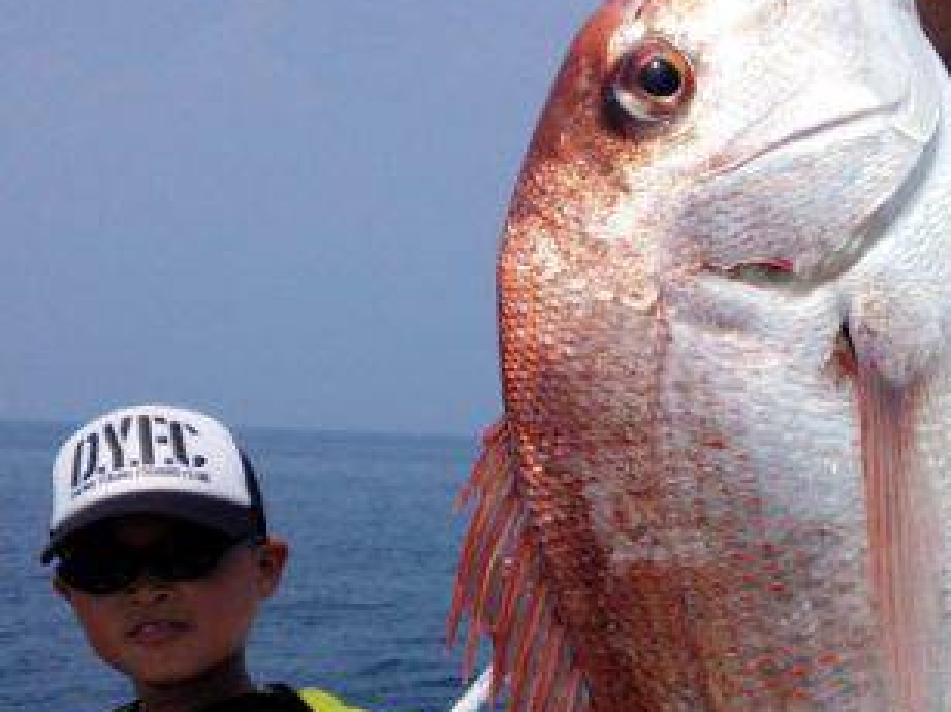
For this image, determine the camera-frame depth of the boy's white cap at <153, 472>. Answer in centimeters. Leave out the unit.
185.6
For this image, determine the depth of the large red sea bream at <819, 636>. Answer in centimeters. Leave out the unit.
122.1
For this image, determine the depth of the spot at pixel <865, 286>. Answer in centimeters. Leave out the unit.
121.3
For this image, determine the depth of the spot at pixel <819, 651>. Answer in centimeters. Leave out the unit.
122.3
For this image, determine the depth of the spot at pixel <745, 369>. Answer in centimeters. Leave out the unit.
120.6
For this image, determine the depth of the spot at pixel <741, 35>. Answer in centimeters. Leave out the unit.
124.2
